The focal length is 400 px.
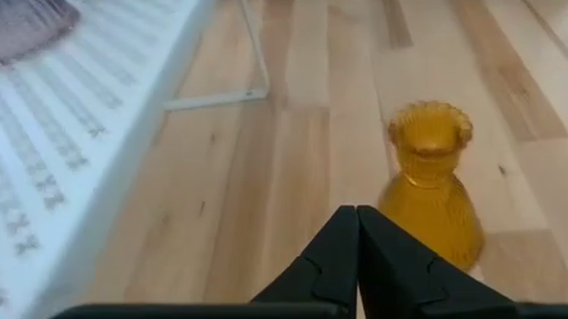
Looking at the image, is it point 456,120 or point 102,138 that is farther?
point 456,120

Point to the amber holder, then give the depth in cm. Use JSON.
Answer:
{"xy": [429, 183], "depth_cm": 20.1}

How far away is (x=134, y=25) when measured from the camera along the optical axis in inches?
9.69

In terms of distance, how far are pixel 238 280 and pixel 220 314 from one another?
0.239m

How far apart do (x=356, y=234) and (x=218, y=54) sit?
44.6 centimetres

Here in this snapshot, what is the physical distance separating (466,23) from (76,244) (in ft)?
1.434

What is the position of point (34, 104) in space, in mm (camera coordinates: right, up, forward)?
(-118, 26, 200)

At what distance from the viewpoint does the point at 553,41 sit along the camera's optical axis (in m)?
0.370

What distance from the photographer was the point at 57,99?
0.651 ft

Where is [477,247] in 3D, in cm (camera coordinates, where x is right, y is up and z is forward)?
(11.7, -5.3, 22.9)

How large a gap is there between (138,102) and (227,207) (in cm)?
14.6

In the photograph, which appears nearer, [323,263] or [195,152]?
[323,263]

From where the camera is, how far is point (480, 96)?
0.336 metres

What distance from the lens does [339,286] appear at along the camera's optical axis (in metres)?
0.063

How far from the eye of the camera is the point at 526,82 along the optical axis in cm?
33.5

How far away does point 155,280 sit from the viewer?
28.0 centimetres

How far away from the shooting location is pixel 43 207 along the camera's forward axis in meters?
0.144
